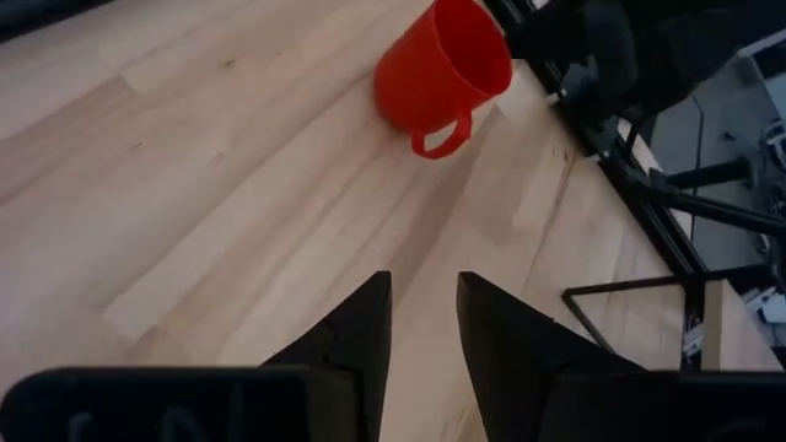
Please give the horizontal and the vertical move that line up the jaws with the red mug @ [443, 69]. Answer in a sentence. The move is 24 mm right and 64 mm up.
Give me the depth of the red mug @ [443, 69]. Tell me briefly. 284 mm.
